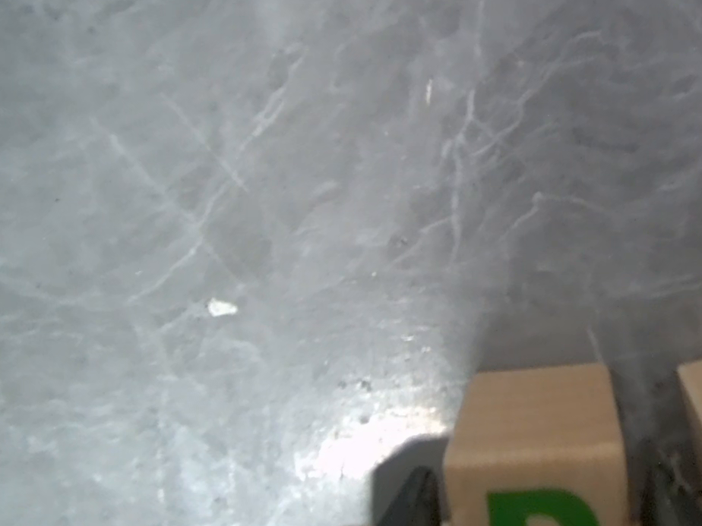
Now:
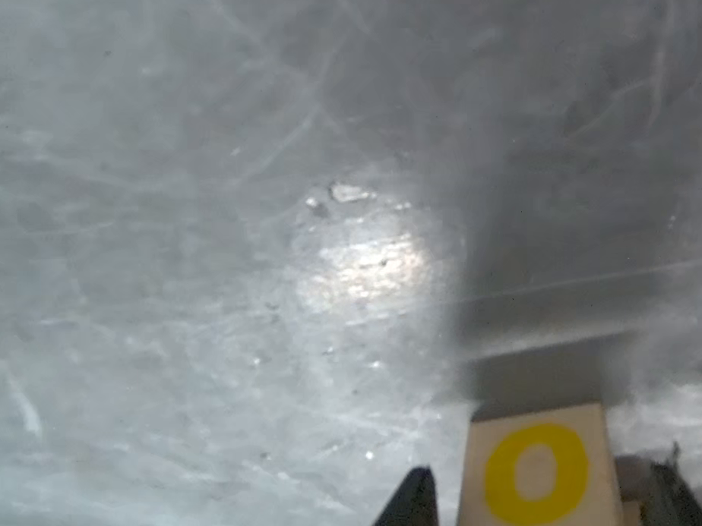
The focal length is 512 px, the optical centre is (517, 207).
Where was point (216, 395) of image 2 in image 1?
[97, 498]
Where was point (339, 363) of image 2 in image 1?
[205, 469]
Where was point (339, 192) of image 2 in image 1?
[214, 307]
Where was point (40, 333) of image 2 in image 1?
out of view
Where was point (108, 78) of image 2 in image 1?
[54, 217]
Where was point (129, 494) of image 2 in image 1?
out of view
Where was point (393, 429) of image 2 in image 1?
out of view
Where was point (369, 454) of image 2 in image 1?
out of view
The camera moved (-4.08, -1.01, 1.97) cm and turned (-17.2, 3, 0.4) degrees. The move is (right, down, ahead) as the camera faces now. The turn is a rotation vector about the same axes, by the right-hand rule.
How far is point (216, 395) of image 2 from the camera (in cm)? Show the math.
Match in image 1: (97, 498)
Lens distortion: small, but non-square pixels can throw off triangulation
Depth ≈ 10.8 cm
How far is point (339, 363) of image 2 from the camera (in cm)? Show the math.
Match in image 1: (205, 469)
Lens distortion: small, but non-square pixels can throw off triangulation
Depth ≈ 10.5 cm
